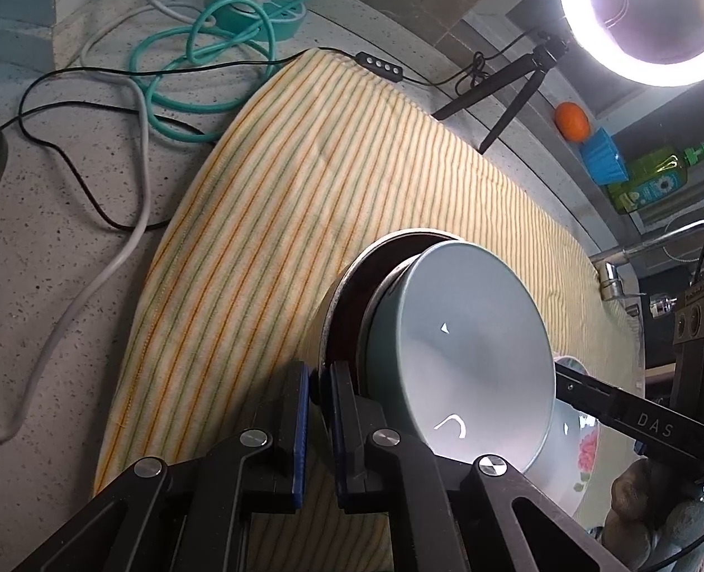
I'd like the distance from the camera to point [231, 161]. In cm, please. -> About 20.6 centimetres
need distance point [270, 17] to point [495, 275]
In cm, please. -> About 32.8 centimetres
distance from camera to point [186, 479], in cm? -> About 6.5 centimetres
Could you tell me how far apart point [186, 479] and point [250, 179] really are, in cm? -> About 18.8 centimetres
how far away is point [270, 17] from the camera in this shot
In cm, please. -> About 26.9 centimetres
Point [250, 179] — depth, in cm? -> About 21.0 centimetres
